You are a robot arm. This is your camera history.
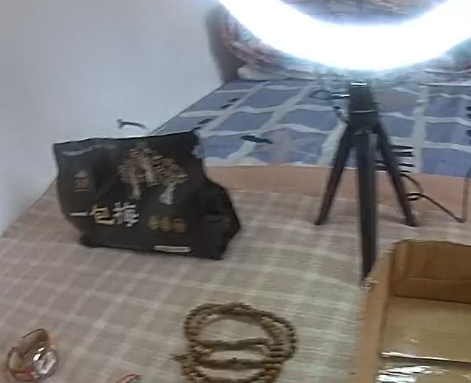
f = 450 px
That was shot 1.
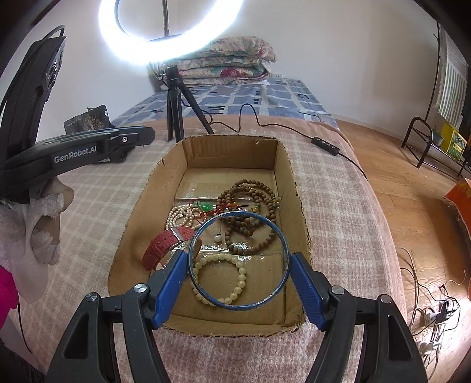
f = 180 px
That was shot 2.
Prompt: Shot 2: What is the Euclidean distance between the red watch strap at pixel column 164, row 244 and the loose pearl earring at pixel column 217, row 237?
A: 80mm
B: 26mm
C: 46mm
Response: A

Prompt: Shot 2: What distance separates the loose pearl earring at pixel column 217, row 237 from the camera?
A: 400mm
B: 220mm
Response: B

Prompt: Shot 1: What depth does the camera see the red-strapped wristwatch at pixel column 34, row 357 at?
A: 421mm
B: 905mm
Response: A

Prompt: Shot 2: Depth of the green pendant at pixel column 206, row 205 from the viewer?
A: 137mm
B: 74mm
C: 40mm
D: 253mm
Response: D

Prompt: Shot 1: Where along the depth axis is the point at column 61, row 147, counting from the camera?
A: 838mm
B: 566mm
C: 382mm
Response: B

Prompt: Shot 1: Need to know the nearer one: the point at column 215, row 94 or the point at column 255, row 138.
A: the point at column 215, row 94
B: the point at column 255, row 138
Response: B

